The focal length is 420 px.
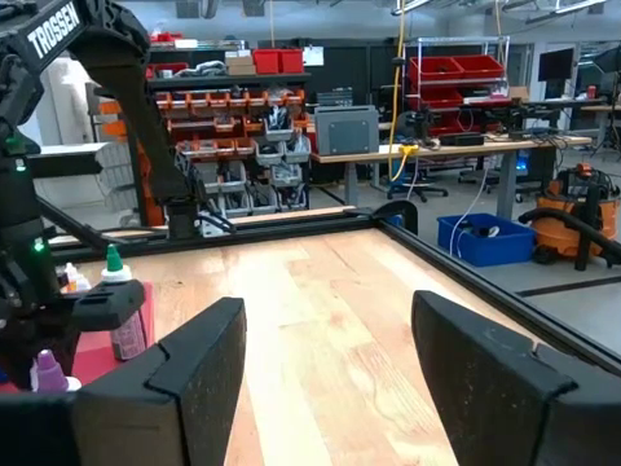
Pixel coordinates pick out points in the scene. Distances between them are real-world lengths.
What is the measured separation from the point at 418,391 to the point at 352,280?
237mm

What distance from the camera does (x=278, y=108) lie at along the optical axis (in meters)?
2.135

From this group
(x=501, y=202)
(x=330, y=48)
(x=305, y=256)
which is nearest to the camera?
(x=305, y=256)

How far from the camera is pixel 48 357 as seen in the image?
0.305m

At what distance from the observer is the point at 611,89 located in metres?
4.037

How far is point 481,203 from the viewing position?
11.148ft

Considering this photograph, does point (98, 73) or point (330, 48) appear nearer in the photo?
point (98, 73)

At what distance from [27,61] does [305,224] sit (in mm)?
553

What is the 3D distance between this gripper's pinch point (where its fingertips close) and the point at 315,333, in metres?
0.367

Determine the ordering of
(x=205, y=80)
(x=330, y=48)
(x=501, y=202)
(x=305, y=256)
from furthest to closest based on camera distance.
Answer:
(x=330, y=48) → (x=501, y=202) → (x=205, y=80) → (x=305, y=256)

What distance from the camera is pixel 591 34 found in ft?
14.080

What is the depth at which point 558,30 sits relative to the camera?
4.287 metres

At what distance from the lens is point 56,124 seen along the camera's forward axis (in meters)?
3.714

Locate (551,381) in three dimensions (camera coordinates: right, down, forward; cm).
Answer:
(3.6, 2.2, 6.4)

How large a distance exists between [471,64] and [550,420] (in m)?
3.556

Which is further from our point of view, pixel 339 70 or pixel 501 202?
pixel 339 70

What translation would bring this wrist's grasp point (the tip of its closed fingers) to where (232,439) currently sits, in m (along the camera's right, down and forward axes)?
(-0.066, 0.141, 0.211)

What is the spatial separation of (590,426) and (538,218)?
276.9 cm

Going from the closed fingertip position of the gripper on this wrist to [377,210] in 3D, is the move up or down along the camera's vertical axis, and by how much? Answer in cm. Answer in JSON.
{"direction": "up", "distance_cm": 6.3}

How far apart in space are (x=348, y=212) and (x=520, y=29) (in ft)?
14.699

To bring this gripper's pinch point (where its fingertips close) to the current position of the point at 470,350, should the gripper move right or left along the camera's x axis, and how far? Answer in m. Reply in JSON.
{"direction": "right", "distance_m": 0.025}

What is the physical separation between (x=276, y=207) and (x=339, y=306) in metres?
1.813

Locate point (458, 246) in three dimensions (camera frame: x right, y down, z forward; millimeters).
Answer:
(871, 80, 2524)

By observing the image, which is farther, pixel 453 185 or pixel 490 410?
pixel 453 185

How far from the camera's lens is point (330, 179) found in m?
2.813

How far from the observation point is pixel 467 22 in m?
4.232

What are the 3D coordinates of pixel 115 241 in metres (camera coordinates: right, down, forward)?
(-0.336, 0.014, 0.706)
